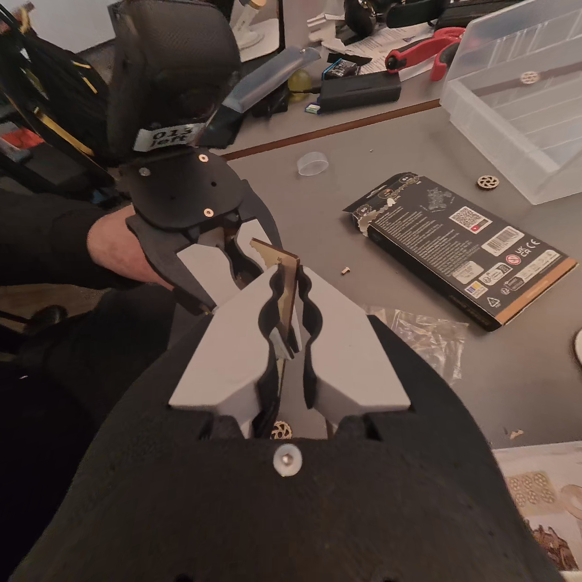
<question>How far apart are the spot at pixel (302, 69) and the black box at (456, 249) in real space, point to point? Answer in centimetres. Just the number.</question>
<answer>45.0</answer>
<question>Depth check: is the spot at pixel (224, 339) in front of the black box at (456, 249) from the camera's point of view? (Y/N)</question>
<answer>Y</answer>
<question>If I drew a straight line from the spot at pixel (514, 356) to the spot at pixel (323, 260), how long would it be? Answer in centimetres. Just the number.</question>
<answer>20.1</answer>
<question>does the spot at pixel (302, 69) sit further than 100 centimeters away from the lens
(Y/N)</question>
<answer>N</answer>
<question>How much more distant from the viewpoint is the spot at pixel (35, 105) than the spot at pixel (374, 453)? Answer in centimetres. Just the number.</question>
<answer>82.5</answer>
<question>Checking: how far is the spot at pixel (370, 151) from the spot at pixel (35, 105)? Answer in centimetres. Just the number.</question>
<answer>124.1</answer>
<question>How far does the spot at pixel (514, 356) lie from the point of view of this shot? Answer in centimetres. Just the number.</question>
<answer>21.0</answer>
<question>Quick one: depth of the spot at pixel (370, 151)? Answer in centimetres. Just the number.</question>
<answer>36.9</answer>
